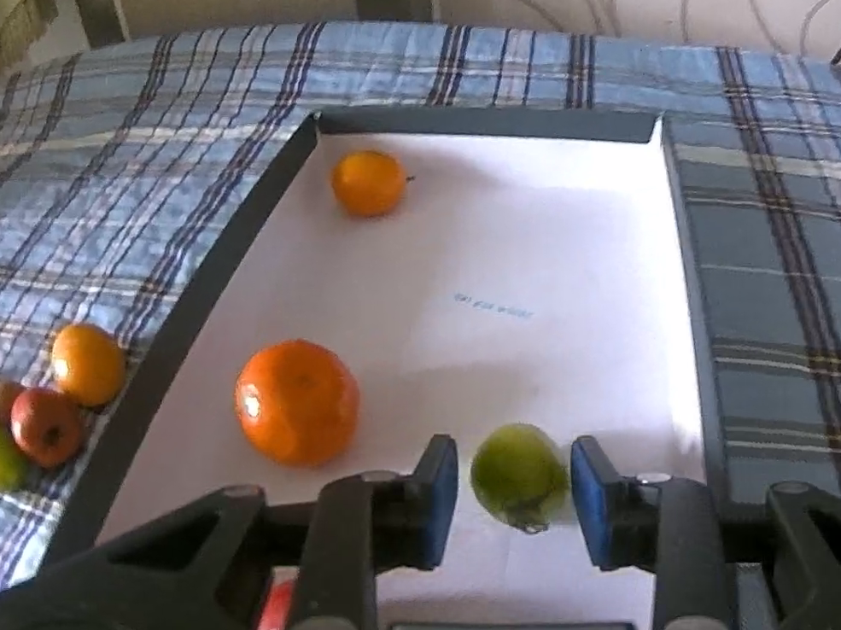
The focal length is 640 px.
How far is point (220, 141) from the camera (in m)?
0.369
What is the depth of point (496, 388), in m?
0.222
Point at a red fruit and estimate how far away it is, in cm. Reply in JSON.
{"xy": [43, 420], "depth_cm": 19.2}
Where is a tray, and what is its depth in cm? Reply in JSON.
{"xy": [523, 285], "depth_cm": 26.0}
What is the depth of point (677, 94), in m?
0.381
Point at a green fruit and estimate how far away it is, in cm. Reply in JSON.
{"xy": [518, 478], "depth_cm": 13.3}
